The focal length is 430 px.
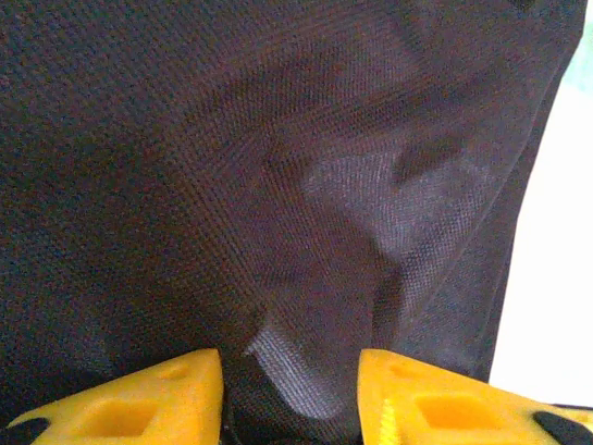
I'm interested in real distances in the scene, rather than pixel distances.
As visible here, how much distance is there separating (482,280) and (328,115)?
9.7 centimetres

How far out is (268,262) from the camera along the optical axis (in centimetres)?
9.6

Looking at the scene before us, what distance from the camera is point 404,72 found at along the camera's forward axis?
110 mm

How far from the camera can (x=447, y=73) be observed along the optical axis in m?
0.121

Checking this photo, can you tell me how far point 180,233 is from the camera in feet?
0.262

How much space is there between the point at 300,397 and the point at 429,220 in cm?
6.3

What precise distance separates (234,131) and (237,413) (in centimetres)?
6.2

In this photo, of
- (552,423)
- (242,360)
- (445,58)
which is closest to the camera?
(552,423)

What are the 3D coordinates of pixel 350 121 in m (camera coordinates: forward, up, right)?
(0.106, 0.025, 0.013)

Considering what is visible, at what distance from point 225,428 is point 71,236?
53mm

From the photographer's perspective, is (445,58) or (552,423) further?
(445,58)

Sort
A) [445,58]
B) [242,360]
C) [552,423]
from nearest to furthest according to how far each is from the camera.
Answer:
[552,423] → [242,360] → [445,58]

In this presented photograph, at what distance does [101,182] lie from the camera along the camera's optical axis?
0.229 feet

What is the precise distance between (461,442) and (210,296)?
5.0 centimetres

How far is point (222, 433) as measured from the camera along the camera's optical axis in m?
0.094

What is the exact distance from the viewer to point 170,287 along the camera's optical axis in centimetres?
8.2

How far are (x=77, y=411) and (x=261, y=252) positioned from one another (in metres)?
0.044

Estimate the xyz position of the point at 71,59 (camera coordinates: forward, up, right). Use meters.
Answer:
(0.063, 0.025, -0.035)

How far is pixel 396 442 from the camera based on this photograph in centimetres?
6.9

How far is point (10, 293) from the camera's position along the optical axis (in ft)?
0.226

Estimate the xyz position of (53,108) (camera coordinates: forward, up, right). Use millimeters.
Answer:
(63, 17, -37)

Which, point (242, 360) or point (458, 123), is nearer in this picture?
point (242, 360)

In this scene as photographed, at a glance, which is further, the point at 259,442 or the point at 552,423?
the point at 259,442
